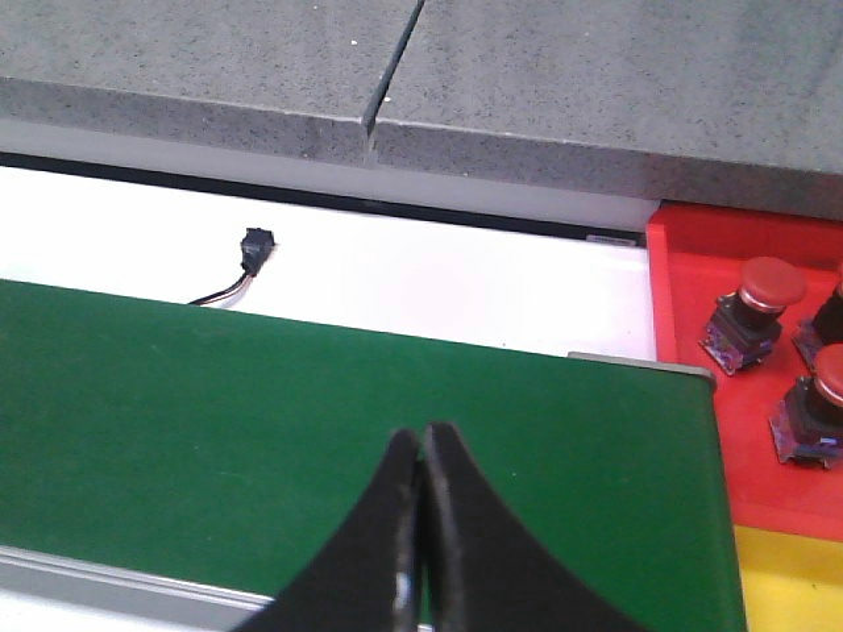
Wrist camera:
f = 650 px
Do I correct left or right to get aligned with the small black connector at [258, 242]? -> Left
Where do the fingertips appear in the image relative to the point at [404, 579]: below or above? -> Above
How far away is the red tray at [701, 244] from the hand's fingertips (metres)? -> Approximately 0.442 metres
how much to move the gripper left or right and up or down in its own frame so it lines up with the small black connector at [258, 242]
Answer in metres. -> Left by 0.128 metres, down by 0.062 metres
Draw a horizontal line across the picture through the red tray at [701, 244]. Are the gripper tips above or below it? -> Below
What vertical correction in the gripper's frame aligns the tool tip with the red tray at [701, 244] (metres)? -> Down by 0.063 metres
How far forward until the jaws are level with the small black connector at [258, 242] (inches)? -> Approximately 15.1 inches
